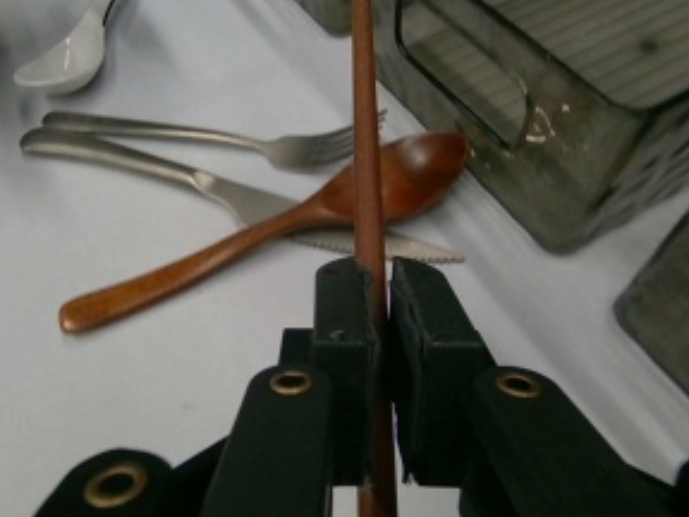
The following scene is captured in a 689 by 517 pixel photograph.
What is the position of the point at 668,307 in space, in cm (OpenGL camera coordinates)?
(10.4, -1.6, -17.0)

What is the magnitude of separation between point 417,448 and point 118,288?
6.76 inches

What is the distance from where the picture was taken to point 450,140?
0.734ft

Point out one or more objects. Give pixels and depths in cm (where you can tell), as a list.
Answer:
- chopstick (367,154)
- wooden spoon (295,219): 21.9 cm

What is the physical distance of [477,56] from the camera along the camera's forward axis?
0.278 metres

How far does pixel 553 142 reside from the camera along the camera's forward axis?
18.0 centimetres

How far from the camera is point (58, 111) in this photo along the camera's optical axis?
27.8cm

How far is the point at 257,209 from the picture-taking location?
0.232 metres

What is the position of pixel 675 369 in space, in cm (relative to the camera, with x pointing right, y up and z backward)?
(11.2, -3.8, -17.9)

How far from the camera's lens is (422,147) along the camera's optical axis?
0.735ft

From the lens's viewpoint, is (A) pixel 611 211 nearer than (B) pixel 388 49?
Yes

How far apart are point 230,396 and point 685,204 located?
7.91 inches

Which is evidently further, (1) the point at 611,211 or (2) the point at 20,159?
(2) the point at 20,159

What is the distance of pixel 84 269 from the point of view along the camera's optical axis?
22.5 centimetres

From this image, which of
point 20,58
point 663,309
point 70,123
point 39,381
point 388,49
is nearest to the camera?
point 663,309

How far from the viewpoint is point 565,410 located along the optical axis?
6.5cm

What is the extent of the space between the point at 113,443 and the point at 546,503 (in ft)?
0.569

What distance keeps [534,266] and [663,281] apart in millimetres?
50
